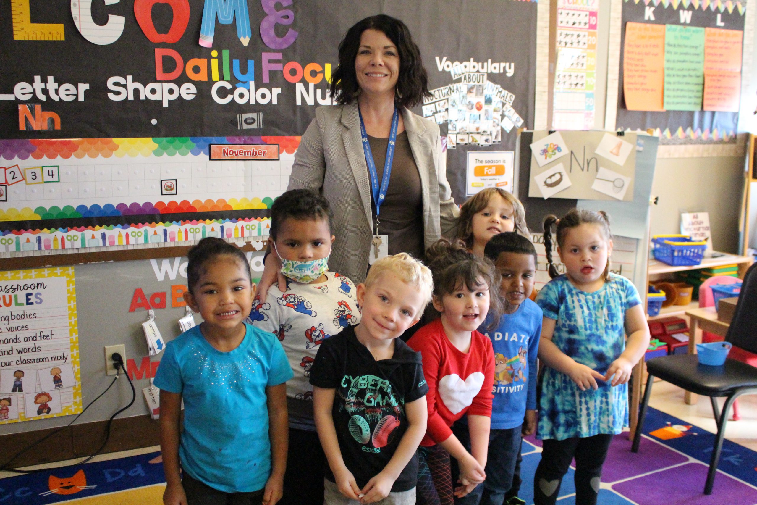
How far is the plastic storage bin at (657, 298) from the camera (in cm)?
346.3
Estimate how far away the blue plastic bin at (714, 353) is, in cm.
264.8
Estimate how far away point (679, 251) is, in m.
3.65
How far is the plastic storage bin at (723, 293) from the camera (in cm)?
329.9
